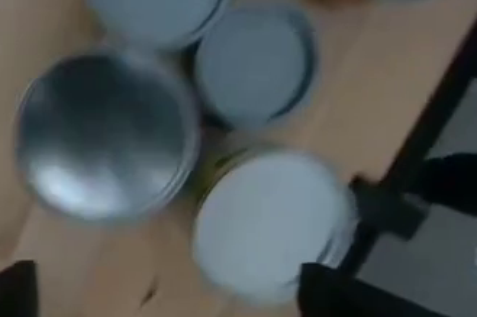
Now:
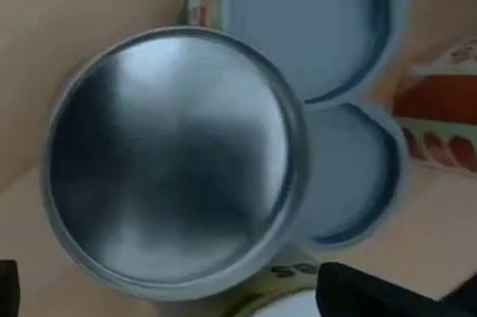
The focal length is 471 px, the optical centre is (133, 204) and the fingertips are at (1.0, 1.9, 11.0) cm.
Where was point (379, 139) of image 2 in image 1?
[283, 17]
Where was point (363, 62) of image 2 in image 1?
out of view
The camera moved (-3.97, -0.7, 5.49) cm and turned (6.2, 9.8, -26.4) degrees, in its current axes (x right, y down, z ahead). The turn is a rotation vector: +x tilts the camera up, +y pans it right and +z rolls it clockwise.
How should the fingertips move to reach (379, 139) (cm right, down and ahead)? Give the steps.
Match in image 1: (283, 17)
Lens distortion: small
Without the rotation = (283, 17) rotated by (-6.2, -9.8, 26.4) degrees = (248, 141)
Disparity in x = 248 - 379 = -131 px
Pixels from centre = 248 - 133 = 115 px
Depth = (focal length * move right - pixels from centre * move ahead) / disparity = (471 * (-3.97) - 115 * 5.49) / (-131) = (-1869.87 - 631.35) / (-131) = -2501.22 / (-131) = 19.1 cm
Right of the camera = (x - centre x) * depth / focal length = (379 - 133) * 19.1 / 471 = 10.0 cm
Down from the camera = (y - centre y) * depth / focal length = (139 - 204) * 19.1 / 471 = -2.6 cm
Offset = (right, down, depth) - fingertips = (10.0, -2.6, 19.1) - (1.0, 1.9, 11.0) = (9.0, -4.5, 8.1) cm
If I closed now, would that point be between the fingertips? no
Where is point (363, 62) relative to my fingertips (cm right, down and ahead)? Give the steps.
Match in image 1: out of view, so can't triangulate
Depth: about 15.6 cm
Right of the camera = (x - centre x) * depth / focal length = (363 - 133) * 15.6 / 471 = 7.6 cm
Down from the camera = (y - centre y) * depth / focal length = (62 - 204) * 15.6 / 471 = -4.7 cm
Offset = (right, down, depth) - fingertips = (7.6, -4.7, 15.6) - (1.0, 1.9, 11.0) = (6.6, -6.6, 4.6) cm
If I closed now, would that point be between the fingertips? no
